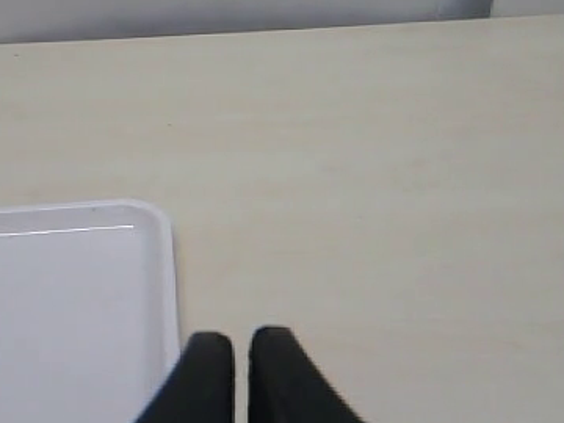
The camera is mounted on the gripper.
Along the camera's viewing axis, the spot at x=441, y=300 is 40.6 centimeters out.
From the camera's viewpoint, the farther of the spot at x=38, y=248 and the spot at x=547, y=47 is the spot at x=547, y=47.
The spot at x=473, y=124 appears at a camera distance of 56.4 centimeters.
